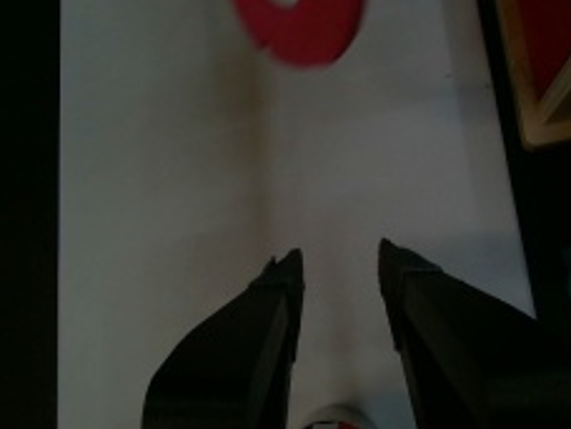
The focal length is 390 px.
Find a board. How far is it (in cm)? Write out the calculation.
Pixel: (301, 151)
Edge pixels: (61, 220), (517, 220)
Span in pixels = 517 - 61 = 456 px
Physical span ≈ 26.5 cm
Distance = focal length * physical span / span in pixels = 390 * 26.5 / 456 = 22.7 cm
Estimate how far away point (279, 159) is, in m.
0.226
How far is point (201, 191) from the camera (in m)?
0.230
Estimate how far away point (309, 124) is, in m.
0.227
